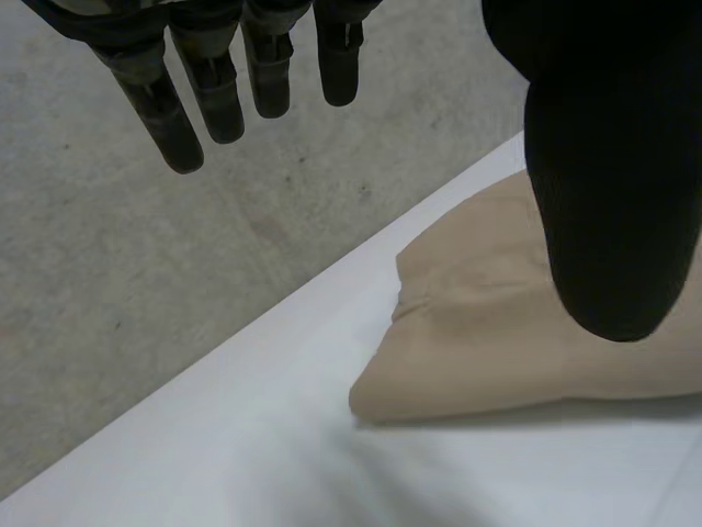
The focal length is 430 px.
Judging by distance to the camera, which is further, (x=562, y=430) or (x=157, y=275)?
(x=157, y=275)

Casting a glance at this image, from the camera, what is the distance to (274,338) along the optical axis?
1.731ft

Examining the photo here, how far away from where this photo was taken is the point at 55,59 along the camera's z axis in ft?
1.672

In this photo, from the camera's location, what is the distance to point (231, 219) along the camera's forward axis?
24.55 inches

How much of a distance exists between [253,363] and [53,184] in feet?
1.068

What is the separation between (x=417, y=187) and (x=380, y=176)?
0.271 ft

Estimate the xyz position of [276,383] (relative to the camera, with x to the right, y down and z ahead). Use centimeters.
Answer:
(-7.3, 11.3, 41.5)

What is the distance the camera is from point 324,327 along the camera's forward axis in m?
0.484

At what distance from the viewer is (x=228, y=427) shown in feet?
1.259

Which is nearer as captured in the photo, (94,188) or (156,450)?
(156,450)

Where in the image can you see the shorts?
(472,351)

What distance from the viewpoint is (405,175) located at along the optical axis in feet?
2.537

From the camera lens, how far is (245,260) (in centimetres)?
63.5

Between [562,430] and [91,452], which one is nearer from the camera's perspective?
[562,430]

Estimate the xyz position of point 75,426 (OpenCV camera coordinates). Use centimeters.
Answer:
(-34.7, 20.0, 53.5)

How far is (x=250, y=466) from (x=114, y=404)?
13.19 inches

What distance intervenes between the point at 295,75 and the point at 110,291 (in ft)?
1.351

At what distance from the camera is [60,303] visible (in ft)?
1.716
